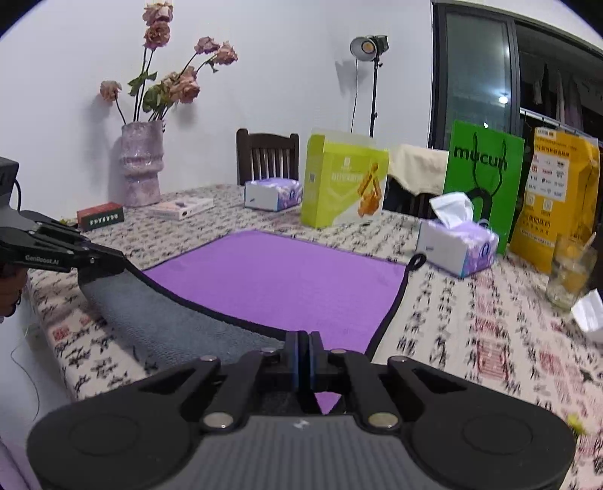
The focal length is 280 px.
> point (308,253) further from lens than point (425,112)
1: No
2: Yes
1
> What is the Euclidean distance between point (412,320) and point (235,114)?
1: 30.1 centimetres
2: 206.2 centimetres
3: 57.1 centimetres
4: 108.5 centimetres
4
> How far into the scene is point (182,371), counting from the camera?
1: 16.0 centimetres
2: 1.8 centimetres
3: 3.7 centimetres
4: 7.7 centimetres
4
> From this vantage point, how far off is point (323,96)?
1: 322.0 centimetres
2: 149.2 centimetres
2
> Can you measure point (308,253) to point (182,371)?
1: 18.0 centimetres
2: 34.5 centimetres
2
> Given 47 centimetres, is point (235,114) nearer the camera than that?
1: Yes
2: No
2
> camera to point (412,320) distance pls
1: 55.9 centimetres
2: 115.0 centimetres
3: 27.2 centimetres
3
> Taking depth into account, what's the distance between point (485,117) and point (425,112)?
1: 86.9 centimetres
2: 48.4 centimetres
2
